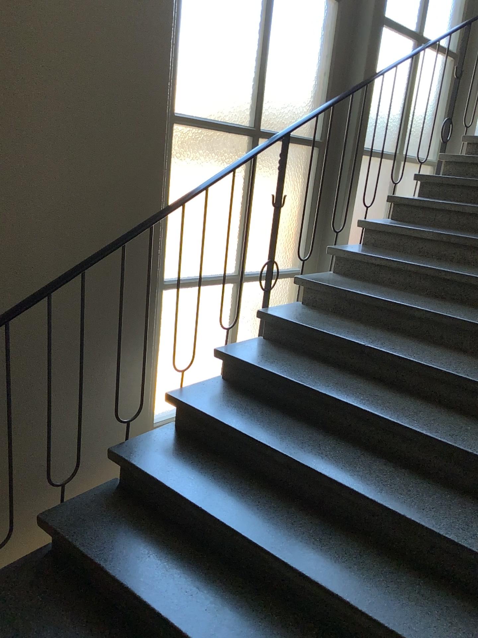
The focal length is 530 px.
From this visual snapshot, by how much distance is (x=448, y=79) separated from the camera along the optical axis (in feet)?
12.8

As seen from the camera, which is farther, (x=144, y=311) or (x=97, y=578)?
(x=144, y=311)

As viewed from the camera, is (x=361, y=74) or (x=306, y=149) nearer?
(x=306, y=149)

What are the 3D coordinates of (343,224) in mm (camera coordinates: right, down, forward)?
(749, -622, 3758)

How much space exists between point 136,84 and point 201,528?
5.95 feet

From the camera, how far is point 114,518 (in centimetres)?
203

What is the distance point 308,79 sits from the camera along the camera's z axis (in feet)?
11.1

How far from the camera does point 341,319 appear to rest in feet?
9.25

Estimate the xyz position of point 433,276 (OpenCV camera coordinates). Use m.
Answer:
(1.05, -0.19, 2.85)

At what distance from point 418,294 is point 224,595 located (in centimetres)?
179

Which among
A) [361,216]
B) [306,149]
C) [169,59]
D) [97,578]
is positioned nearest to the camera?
[97,578]

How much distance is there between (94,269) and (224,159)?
1129 millimetres

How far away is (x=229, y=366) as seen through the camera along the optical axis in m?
2.58

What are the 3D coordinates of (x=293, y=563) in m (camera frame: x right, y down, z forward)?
(0.18, 0.80, 1.69)

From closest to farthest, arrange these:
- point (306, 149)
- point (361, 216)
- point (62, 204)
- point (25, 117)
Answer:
point (25, 117)
point (62, 204)
point (306, 149)
point (361, 216)

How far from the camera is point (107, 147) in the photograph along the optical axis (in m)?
2.24

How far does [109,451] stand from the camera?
2287 mm

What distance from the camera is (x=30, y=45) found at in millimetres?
1928

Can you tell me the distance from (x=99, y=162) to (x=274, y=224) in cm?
92

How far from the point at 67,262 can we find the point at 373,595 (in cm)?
169

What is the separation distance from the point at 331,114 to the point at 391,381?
61.4 inches

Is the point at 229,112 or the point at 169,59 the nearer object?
the point at 169,59

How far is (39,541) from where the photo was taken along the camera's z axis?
2410 millimetres
